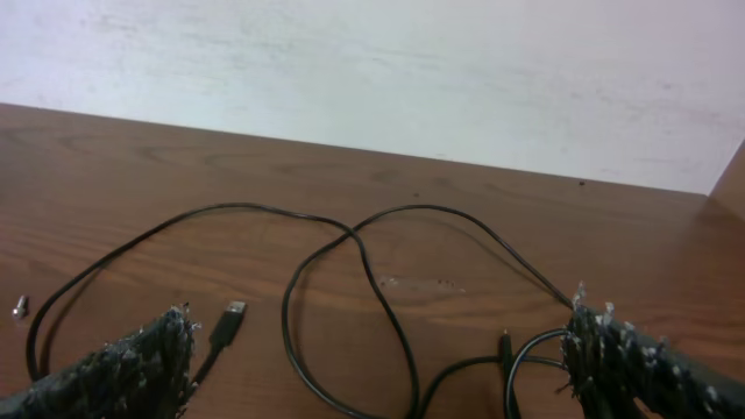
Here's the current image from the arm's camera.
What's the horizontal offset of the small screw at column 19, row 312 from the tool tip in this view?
left by 26.1 cm
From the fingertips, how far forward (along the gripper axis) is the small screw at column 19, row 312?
14.7 cm
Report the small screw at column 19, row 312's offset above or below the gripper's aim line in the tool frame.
down by 11.5 cm
